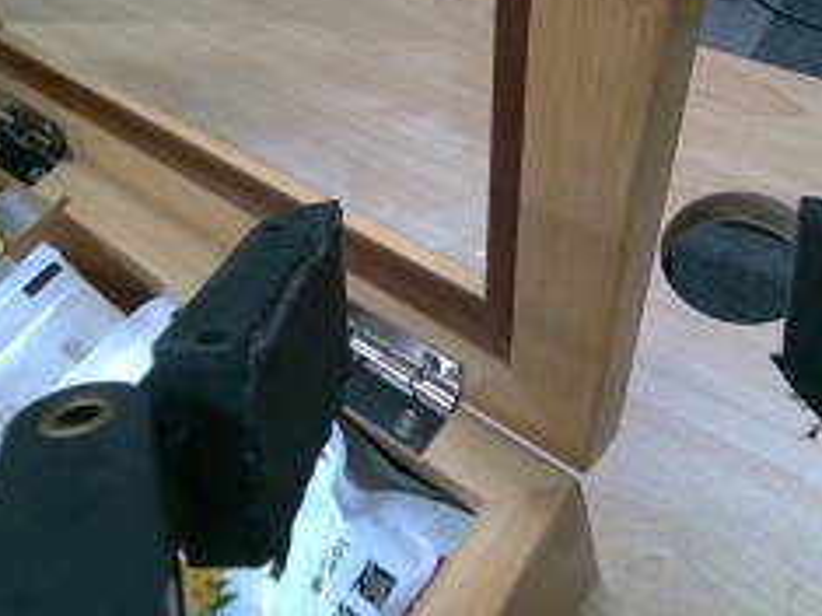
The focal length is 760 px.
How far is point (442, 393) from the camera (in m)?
0.146
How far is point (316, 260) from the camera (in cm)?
8.7
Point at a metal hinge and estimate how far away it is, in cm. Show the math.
Location: (404, 393)
Opposite edges: (369, 417), (415, 338)
Apparent size = √((415 - 369)² + (417 - 338)²) = 91 px
True size ≈ 1.8 cm
Depth = focal length × true size / apparent size = 760 × 1.8 / 91 = 15.0 cm
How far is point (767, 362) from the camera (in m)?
0.218
